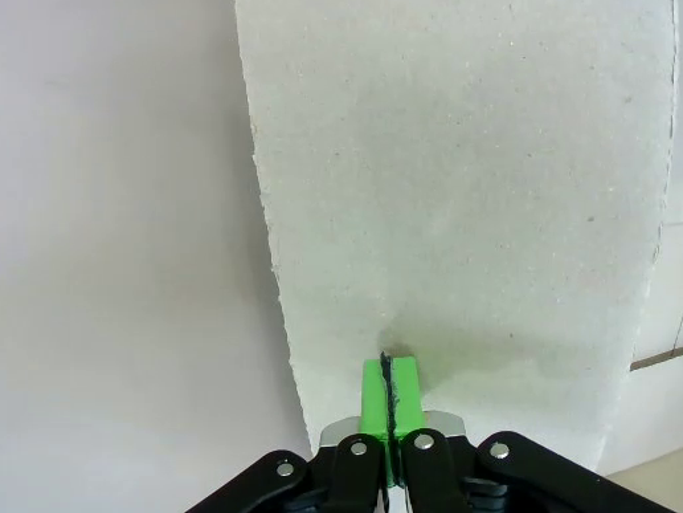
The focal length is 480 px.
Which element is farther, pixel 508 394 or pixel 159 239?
pixel 159 239

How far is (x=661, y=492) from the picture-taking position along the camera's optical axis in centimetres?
28.3

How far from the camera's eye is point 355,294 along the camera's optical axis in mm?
142

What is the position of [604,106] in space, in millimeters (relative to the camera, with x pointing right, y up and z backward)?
(65, 37, -102)

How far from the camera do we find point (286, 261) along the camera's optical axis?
5.65 inches

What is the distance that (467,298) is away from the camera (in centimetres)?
13.2

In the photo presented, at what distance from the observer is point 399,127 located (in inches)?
4.62

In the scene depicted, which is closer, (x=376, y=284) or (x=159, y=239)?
(x=376, y=284)

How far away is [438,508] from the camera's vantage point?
0.081 metres

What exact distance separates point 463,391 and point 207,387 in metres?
0.158

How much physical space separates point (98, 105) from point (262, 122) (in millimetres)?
105

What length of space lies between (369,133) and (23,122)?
0.171m

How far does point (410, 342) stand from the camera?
0.144 meters

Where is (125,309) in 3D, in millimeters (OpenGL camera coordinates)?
(-111, -27, -229)

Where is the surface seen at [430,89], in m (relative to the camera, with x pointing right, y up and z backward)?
(0.022, 0.041, -0.111)

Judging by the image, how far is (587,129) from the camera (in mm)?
105

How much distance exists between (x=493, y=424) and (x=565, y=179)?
8.5 cm

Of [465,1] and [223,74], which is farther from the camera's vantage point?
[223,74]

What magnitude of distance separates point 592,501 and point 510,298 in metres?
0.063

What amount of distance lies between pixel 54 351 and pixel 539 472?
0.258 meters

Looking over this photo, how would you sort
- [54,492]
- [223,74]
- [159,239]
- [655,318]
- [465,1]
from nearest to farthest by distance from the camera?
[465,1]
[223,74]
[159,239]
[655,318]
[54,492]

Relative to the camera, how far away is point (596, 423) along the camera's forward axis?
0.451 ft

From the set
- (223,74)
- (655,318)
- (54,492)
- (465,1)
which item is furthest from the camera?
(54,492)
